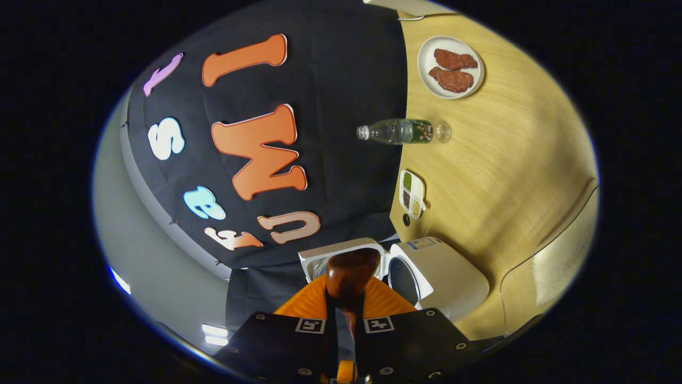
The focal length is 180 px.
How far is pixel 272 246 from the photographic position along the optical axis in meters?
0.853

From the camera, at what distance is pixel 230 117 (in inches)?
15.70

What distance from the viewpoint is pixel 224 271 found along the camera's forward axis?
1.041m

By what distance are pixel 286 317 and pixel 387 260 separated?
0.426 meters

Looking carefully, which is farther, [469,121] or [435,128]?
[435,128]

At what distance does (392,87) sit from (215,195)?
0.815 meters

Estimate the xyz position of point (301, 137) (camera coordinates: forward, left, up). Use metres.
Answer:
(0.508, 0.131, 0.212)

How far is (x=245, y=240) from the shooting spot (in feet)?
2.597

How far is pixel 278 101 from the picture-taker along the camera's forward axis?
40.8 centimetres

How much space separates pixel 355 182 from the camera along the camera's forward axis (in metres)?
0.680

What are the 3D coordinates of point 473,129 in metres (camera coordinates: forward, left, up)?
(0.244, -0.266, 0.153)

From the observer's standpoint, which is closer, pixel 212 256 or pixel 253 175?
pixel 253 175

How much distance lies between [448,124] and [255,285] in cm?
139.8

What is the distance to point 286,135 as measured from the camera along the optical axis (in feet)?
1.609

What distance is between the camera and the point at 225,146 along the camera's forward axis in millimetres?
456

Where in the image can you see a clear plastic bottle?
(402, 132)

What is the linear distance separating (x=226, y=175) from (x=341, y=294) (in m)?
0.644

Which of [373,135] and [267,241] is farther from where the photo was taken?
[267,241]
